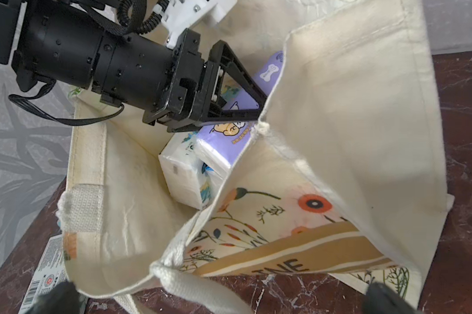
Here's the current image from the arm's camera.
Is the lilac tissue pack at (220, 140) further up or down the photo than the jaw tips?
The lilac tissue pack at (220, 140) is further up in the photo.
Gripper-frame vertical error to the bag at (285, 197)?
The up/down move of the end effector in its own frame that lines it up with the bag at (285, 197) is 4.9 centimeters down.
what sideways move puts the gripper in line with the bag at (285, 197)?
Best guess: 4.7 centimeters right.
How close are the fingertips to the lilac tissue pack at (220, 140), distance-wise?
The gap is 20.1 centimeters.
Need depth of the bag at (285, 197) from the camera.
21.1 centimeters or so.
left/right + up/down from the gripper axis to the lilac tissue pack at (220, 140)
It's 0.1 centimeters right and 5.6 centimeters down in the gripper's frame.
